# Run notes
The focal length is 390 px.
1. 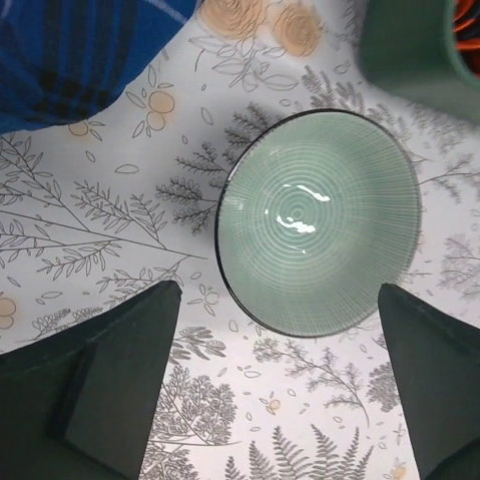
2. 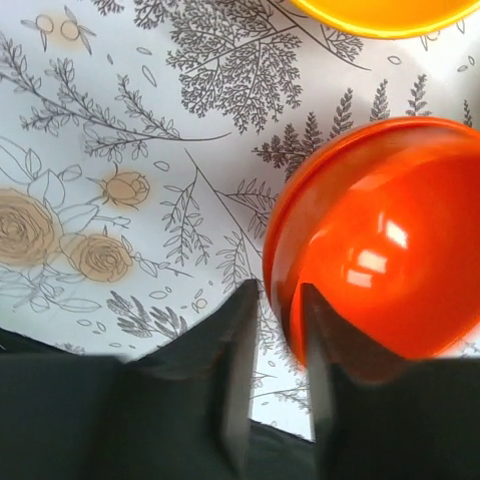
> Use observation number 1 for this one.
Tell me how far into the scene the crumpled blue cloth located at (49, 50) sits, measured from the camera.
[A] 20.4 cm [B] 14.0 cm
[B] 14.0 cm
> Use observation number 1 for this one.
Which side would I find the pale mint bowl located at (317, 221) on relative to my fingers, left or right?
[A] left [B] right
[B] right
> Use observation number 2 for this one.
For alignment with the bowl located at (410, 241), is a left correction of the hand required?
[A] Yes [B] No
[B] No
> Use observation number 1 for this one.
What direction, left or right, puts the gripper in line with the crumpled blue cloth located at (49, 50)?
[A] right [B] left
[B] left
